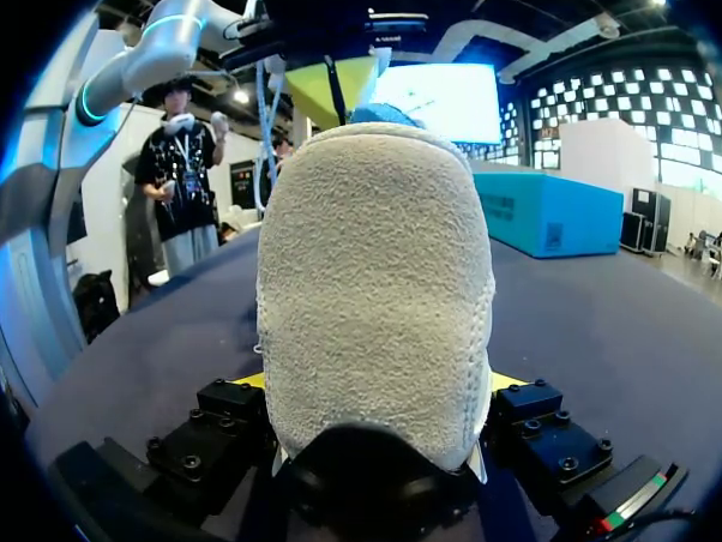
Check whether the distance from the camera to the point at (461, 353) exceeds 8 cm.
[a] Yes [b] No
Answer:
b
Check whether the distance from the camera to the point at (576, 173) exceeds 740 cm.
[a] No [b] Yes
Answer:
a
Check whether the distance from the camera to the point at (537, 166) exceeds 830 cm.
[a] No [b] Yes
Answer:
a
